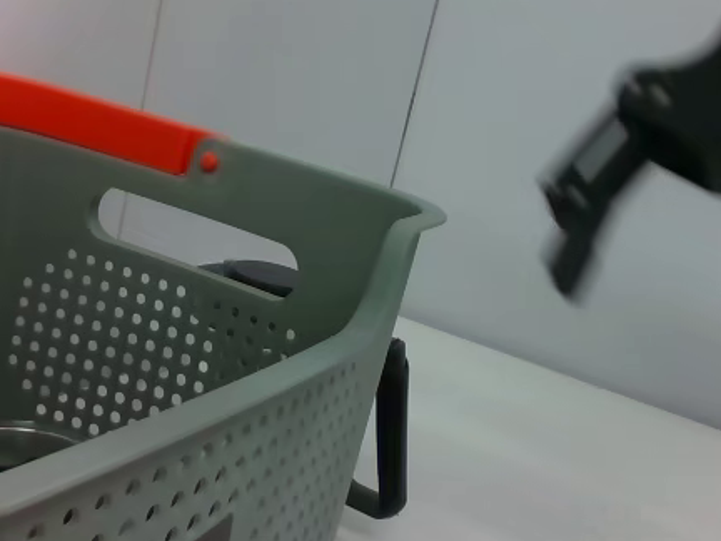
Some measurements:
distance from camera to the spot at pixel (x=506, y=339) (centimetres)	91
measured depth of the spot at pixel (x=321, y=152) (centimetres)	85
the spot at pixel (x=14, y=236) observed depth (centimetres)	48
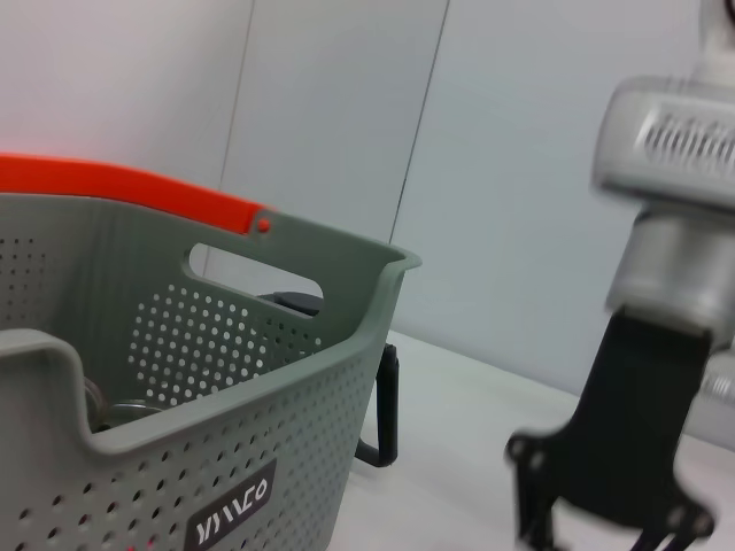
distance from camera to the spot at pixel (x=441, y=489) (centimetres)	53
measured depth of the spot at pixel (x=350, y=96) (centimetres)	79
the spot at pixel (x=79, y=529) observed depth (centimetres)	20
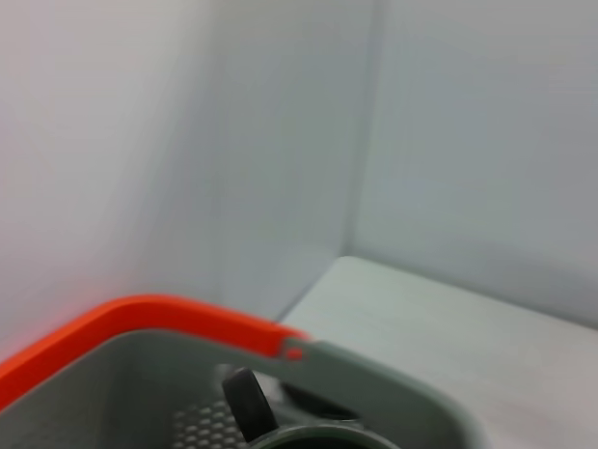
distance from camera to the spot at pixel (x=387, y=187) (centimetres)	85
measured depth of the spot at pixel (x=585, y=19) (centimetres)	68
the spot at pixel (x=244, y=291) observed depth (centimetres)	59
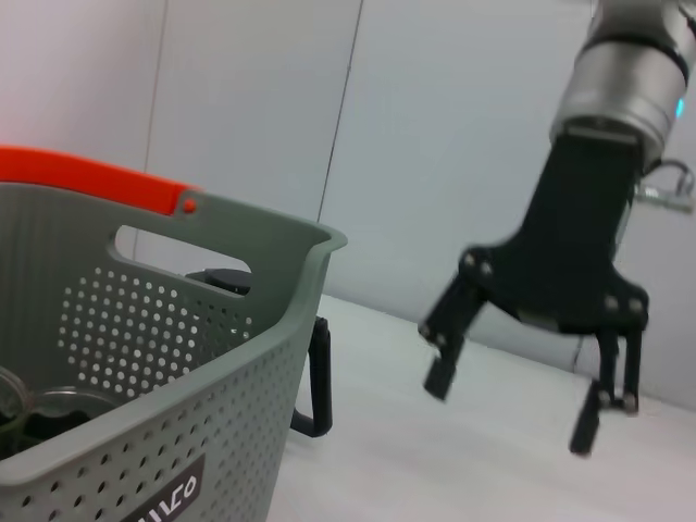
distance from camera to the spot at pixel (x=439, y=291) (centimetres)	90
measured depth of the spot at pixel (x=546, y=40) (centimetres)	80
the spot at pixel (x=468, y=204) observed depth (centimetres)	87
